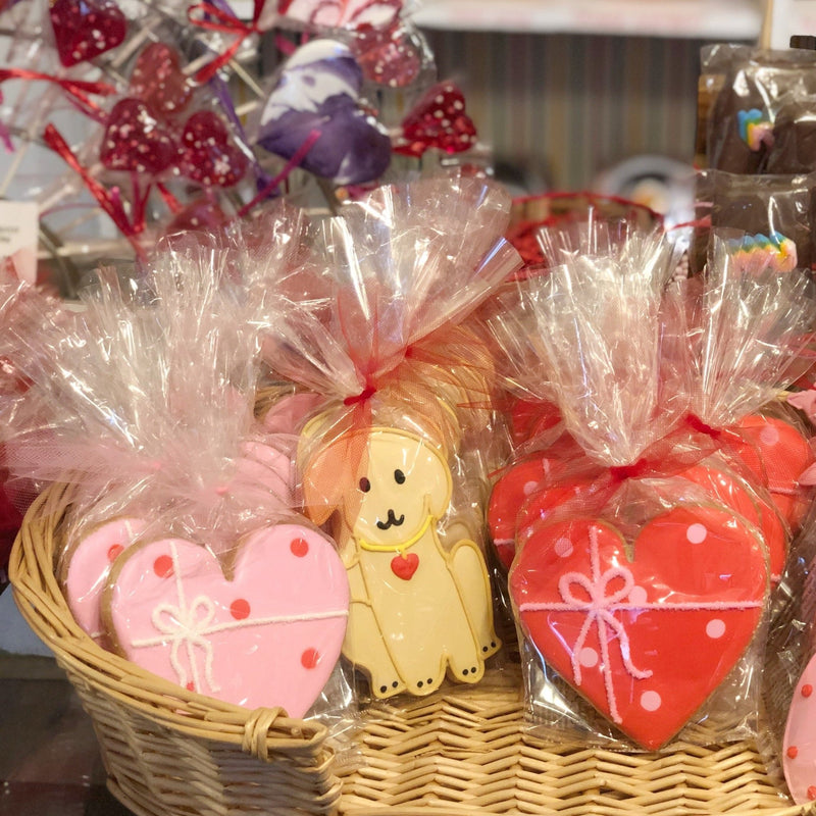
distance from the heart-shaped cookie near (644, 612) to point (452, 418) is roughly 12.0 centimetres
distance from the white icing ribbon near (606, 616) to the dog-shaped cookie near (401, 562) is roughly 8.5 centimetres
The heart-shaped lollipop near (324, 115) and the cellophane bag near (400, 421) are 19.9 centimetres apart.
From point (746, 286) to point (171, 385) it is 23.6 centimetres.
The heart-shaped lollipop near (324, 115) sits 76.7 centimetres from the camera.
The depth at the white icing ribbon near (606, 616) is 59.6 centimetres.
